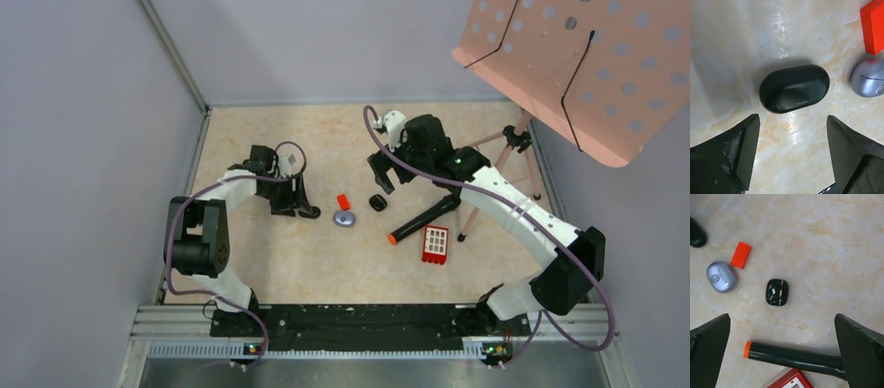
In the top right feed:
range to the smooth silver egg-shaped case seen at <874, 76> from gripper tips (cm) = 10.2
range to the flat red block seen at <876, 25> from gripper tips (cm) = 11.9
